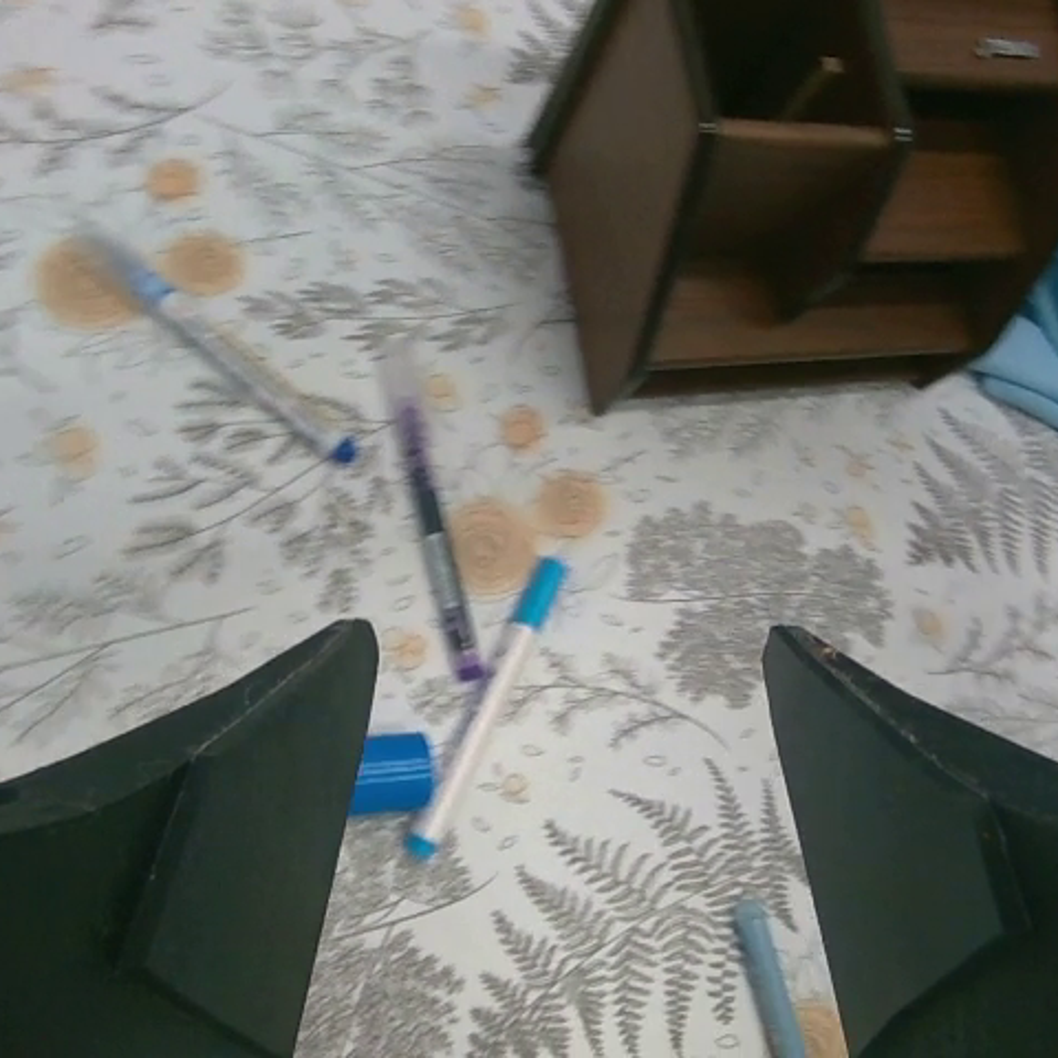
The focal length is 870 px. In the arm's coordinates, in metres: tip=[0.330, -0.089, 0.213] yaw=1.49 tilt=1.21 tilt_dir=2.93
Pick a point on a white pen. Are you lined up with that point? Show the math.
White pen: at (424, 838)
Where the gripper would land if lowered straight down: (407, 731)
Error right in the image: about 0.007 m
Error up in the image: about -0.038 m
Image right, in the arm's axes = (cos(yaw), sin(yaw)) = (cos(1.49), sin(1.49)) = (0.081, 0.997)
Image up, in the arm's axes = (-sin(yaw), cos(yaw)) = (-0.997, 0.081)
Move = error right * image right + error up * image up = 0.007 * (0.081, 0.997) + (-0.038) * (-0.997, 0.081) = (0.038, 0.004) m
New position = tip + move = (0.330, -0.089) + (0.038, 0.004) = (0.368, -0.085) m
Distance to move = sqrt(0.038^2 + 0.004^2) = 0.038 m
Lined up (within 0.02 m)? 0.038 >= 0.02, so no
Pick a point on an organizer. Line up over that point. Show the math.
Organizer: at (821, 188)
Where the gripper would land if lowered straight down: (407, 731)
Error right in the image: about 0.121 m
Error up in the image: about 0.190 m
Image right, in the arm's axes = (cos(yaw), sin(yaw)) = (cos(1.49), sin(1.49)) = (0.081, 0.997)
Image up, in the arm's axes = (-sin(yaw), cos(yaw)) = (-0.997, 0.081)
Move = error right * image right + error up * image up = 0.121 * (0.081, 0.997) + 0.190 * (-0.997, 0.081) = (-0.180, 0.136) m
New position = tip + move = (0.330, -0.089) + (-0.180, 0.136) = (0.150, 0.047) m
Distance to move = sqrt((-0.180)^2 + 0.136^2) = 0.226 m
Lined up before the move (within 0.02 m)? 0.226 >= 0.02, so no
